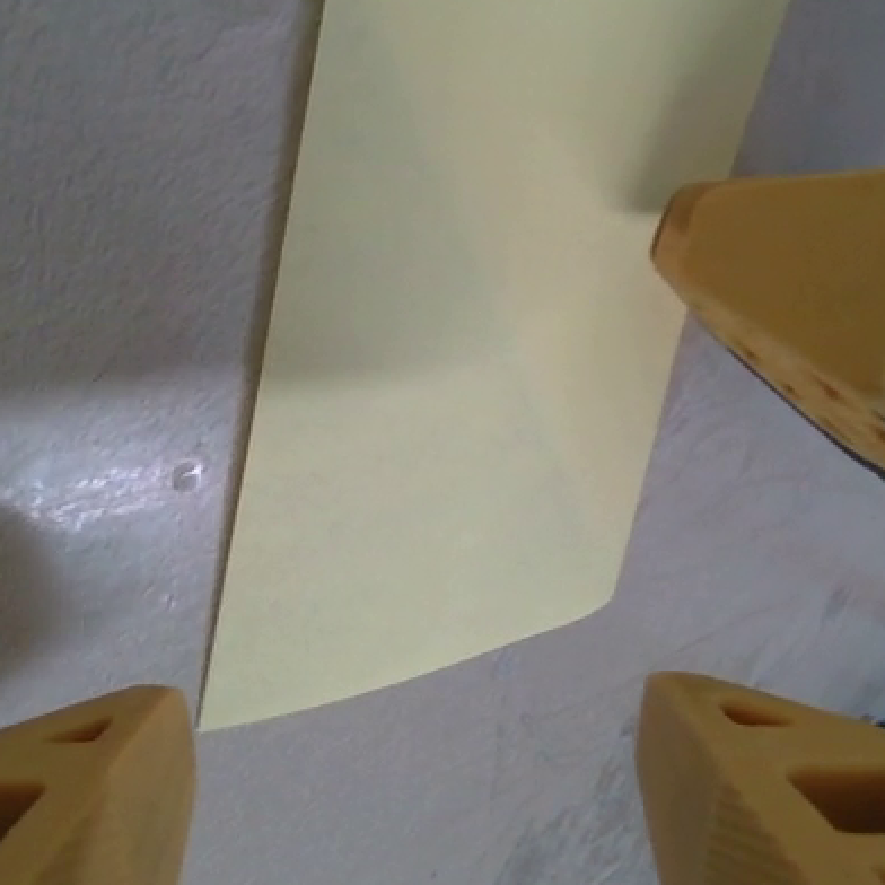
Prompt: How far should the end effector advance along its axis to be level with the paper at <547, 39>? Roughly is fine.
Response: 0.06 m

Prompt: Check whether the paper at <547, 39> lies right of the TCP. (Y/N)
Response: Y

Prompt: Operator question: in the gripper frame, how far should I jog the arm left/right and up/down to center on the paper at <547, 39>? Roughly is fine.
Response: 0.02 m to the right, then 0.06 m up

